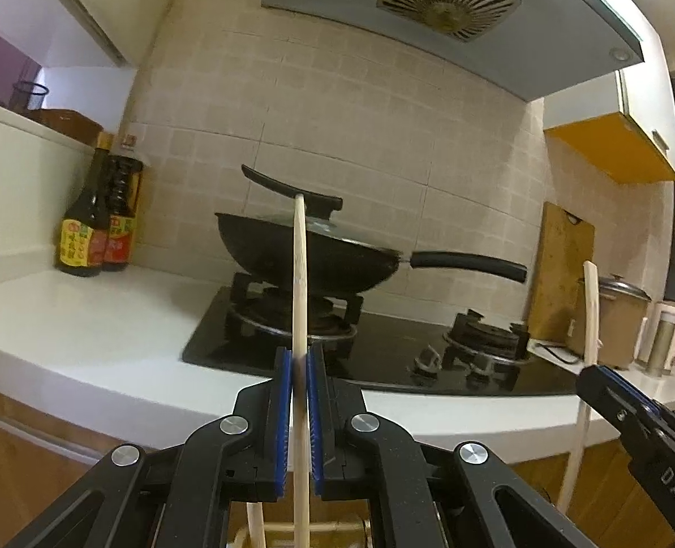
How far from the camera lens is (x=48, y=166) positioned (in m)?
0.434

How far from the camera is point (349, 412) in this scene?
0.288 ft

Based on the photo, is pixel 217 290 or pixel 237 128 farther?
pixel 237 128

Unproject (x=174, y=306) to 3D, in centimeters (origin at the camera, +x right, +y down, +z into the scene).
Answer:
(-26.2, 5.3, 51.7)

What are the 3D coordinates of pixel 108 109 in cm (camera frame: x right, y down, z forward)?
(-56.3, -41.8, 66.2)

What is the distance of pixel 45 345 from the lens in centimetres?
24.6

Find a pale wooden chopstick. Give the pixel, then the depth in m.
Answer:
(299,264), 0.169 m

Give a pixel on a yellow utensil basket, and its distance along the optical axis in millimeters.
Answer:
[334, 529], 128 millimeters

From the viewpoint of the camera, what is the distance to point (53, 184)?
1.522 ft

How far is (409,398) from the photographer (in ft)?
1.246

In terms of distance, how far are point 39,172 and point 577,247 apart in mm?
1527

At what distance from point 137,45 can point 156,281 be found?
60.2 cm

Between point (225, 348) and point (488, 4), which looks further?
point (488, 4)

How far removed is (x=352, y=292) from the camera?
21.72 inches

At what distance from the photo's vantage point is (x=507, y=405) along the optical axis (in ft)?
1.323

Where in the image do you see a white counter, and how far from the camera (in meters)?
[74, 326], 0.314 meters

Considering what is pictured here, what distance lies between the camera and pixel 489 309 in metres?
1.009

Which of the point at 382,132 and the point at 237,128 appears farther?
the point at 382,132

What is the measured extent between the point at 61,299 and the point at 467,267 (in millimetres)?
583

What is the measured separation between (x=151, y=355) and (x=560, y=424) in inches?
19.78
